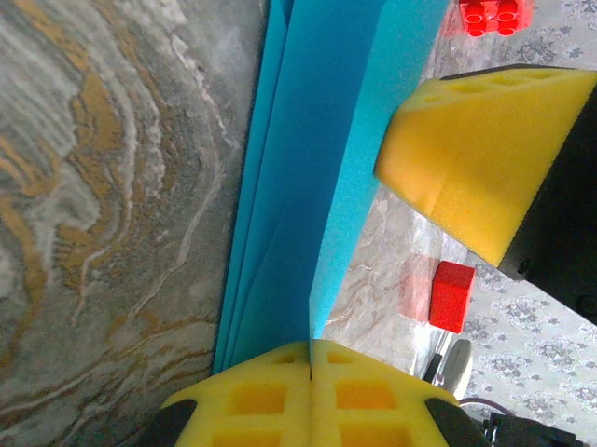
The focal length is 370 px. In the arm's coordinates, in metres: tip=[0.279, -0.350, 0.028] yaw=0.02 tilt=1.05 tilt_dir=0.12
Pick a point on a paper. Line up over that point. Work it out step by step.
Paper: at (316, 168)
Where the gripper would land: (268, 345)
Gap right in the image ~ -0.004 m
Gap up in the image ~ 0.051 m
Image right, in the arm's axes = (cos(yaw), sin(yaw)) = (cos(0.02), sin(0.02)) = (1.000, 0.020)
Image up, in the arm's axes = (-sin(yaw), cos(yaw)) = (-0.020, 1.000)
Move = gap right * image right + gap up * image up = -0.004 * (1.000, 0.020) + 0.051 * (-0.020, 1.000) = (-0.005, 0.051) m
Goal = tip + move = (0.279, -0.350) + (-0.005, 0.051) = (0.274, -0.299) m
Length of the move = sqrt((-0.005)**2 + 0.051**2) = 0.051 m
Lined up already (within 0.02 m)? 0.051 >= 0.02, so no
